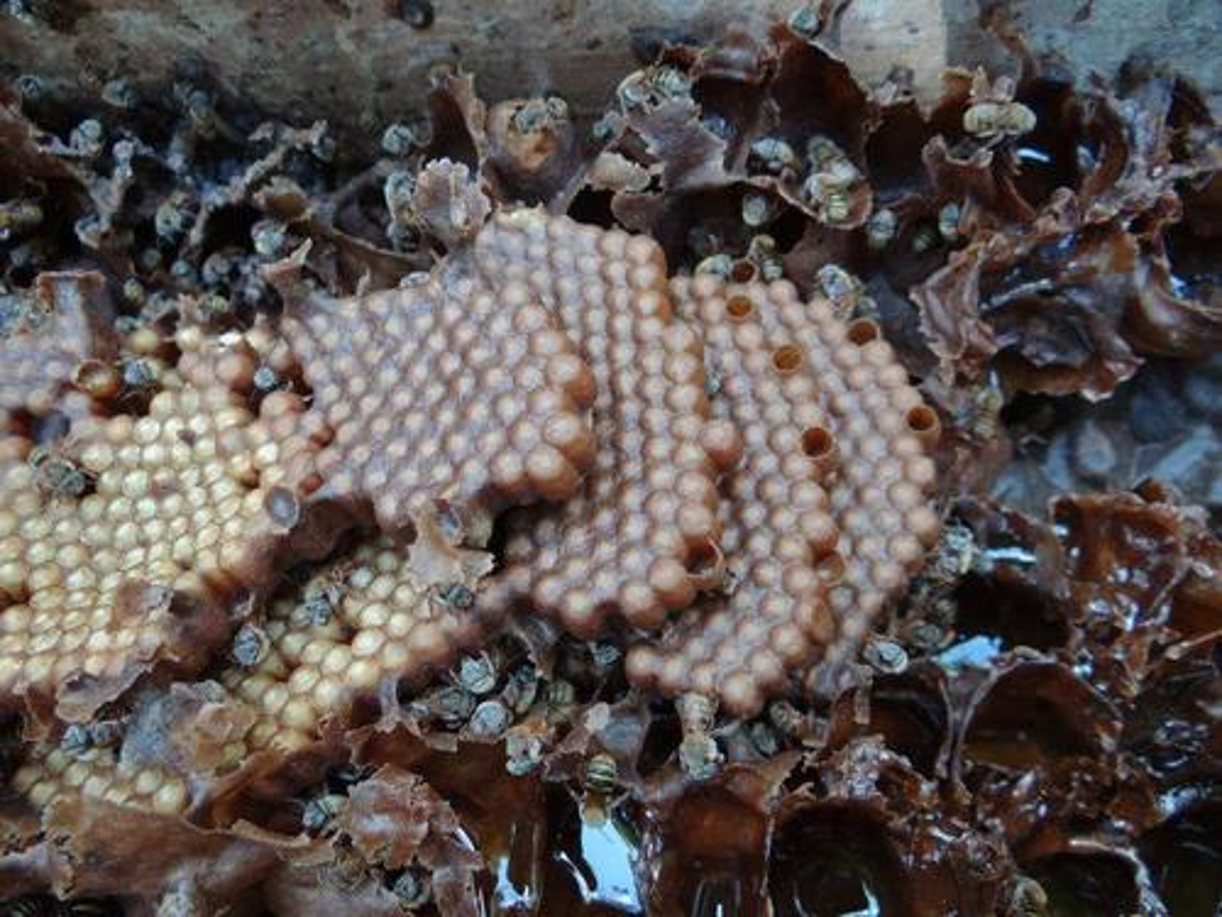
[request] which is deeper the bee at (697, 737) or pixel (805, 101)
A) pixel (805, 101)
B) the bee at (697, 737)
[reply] A)
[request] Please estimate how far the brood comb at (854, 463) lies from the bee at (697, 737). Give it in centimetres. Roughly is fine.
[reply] 5cm.
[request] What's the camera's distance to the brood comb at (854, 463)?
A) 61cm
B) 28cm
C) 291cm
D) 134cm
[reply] B)
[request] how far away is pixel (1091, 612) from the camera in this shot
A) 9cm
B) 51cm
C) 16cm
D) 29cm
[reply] D)
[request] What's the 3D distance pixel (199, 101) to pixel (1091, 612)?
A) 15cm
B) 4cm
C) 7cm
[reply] A)
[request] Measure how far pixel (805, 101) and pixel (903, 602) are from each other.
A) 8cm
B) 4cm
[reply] A)
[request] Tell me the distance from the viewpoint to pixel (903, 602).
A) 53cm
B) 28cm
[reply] B)
